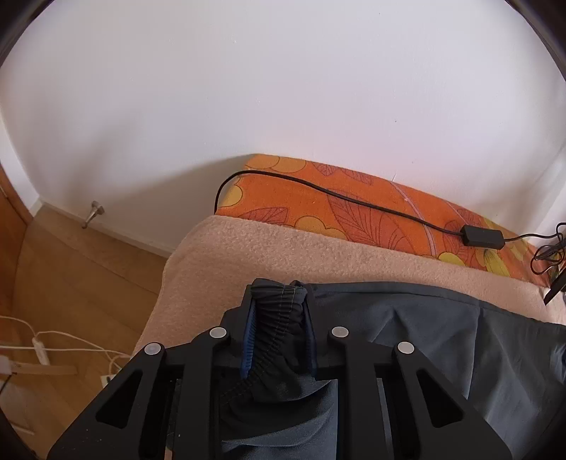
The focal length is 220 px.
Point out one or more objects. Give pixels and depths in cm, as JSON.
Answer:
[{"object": "orange floral sheet", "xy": [318, 198], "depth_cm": 19.8}]

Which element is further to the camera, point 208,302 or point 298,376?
point 208,302

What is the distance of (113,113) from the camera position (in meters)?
0.24

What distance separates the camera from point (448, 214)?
0.643ft

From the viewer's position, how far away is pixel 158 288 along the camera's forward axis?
0.49 metres

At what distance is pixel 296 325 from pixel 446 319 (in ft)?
0.39

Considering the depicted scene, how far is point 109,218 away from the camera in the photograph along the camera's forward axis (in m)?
0.51

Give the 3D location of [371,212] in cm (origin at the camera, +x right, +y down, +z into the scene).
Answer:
(8.8, -2.1, 19.1)

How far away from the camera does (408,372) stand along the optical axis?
52mm

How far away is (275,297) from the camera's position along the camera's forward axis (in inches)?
4.13

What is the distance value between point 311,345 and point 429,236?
0.576ft

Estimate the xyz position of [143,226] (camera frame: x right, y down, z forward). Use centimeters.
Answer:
(-35.3, -2.2, 48.6)

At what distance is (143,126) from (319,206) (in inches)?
11.30

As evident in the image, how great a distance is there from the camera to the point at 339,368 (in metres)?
0.06

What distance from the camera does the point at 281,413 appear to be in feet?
0.28

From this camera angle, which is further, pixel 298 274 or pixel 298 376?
pixel 298 274

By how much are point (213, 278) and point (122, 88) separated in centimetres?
31.4

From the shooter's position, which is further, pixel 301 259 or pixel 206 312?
pixel 301 259
